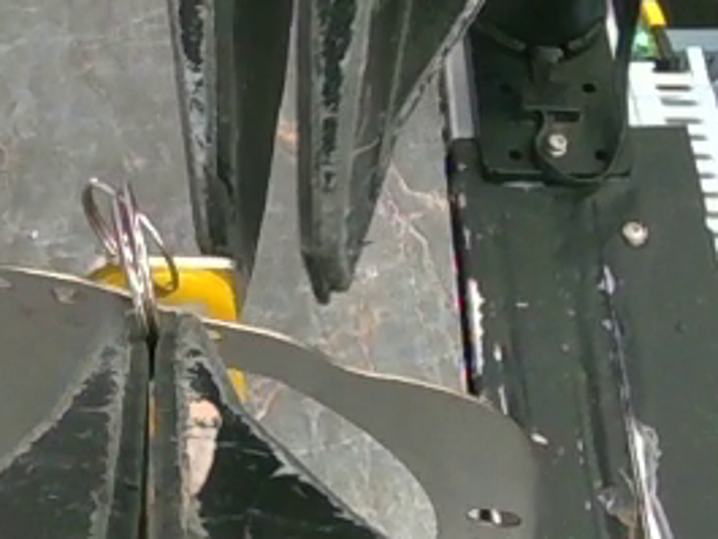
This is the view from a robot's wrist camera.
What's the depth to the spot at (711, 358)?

52.8cm.

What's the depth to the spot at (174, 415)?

11.0cm.

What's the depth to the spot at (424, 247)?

54.7cm.

